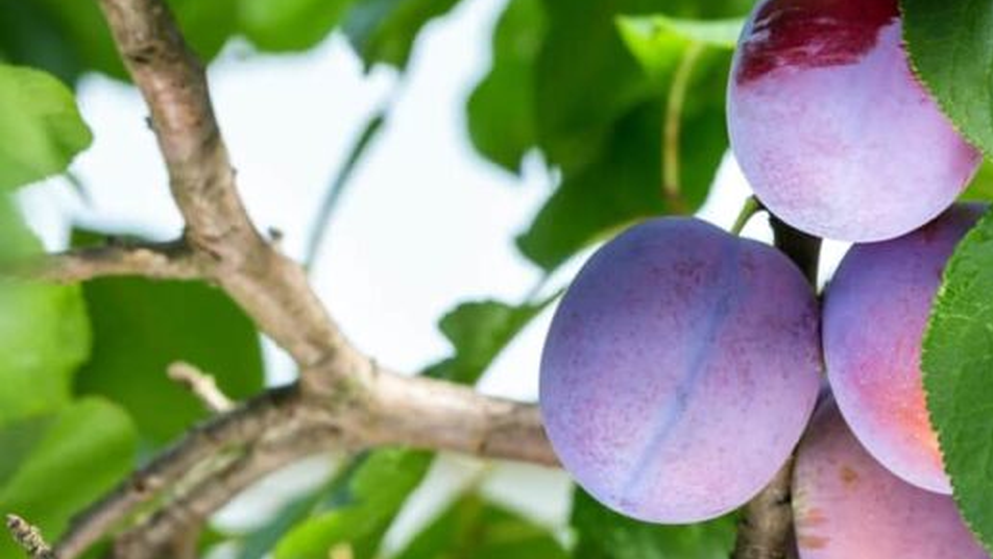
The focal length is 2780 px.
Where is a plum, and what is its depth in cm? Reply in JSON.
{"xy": [678, 369], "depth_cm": 44.3}
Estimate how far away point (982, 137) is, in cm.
41.6
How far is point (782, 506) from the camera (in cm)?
47.7
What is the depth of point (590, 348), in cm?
44.7
